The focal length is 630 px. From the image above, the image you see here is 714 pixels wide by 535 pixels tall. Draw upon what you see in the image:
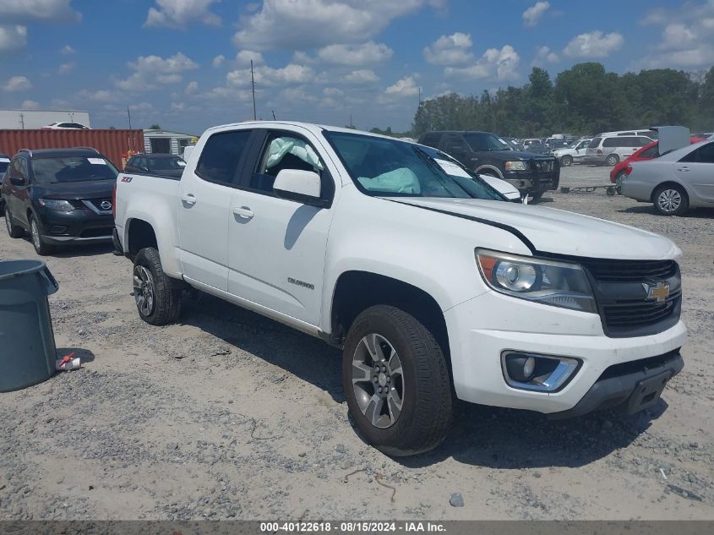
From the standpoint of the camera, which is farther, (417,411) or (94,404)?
(94,404)

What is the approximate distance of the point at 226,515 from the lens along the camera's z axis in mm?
3195

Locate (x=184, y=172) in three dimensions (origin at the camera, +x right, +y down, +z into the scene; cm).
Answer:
(-154, -84, 561)

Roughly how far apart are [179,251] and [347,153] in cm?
202

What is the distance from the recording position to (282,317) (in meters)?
4.47

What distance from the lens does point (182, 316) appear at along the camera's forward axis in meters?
6.57

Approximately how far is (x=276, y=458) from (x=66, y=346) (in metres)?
3.07

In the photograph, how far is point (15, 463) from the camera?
146 inches

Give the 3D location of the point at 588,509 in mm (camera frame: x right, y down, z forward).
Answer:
(1175, 1227, 3195)

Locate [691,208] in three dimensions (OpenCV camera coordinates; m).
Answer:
(7.03, -1.24, 13.23)

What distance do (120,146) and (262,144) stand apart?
24997mm

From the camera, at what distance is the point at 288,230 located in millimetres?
4324

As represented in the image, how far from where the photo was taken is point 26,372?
4.77m

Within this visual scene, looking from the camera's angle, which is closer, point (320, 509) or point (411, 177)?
point (320, 509)

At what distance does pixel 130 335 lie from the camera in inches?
240

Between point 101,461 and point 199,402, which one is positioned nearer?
point 101,461

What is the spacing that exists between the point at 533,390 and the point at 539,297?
46cm

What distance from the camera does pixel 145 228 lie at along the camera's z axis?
6.43m

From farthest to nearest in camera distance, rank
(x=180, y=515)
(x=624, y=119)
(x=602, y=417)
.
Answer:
(x=624, y=119) > (x=602, y=417) > (x=180, y=515)

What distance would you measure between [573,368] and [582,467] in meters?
0.82

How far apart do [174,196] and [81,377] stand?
1732 mm

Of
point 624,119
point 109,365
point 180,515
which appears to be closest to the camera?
point 180,515

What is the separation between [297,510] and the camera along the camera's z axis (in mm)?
3229
